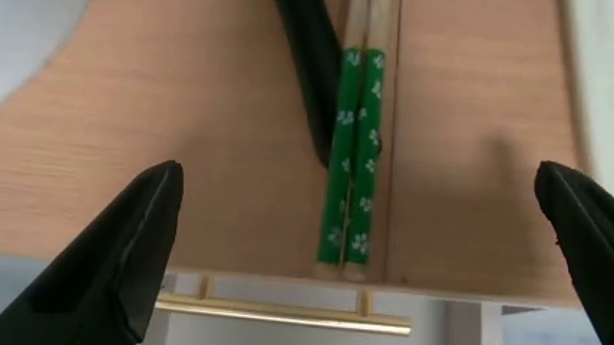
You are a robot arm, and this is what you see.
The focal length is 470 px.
point (342, 265) z distance from camera:
13.9 cm
point (508, 201) to point (211, 215) dist:
9.7 cm
distance point (541, 73) to point (342, 265):
9.9 cm
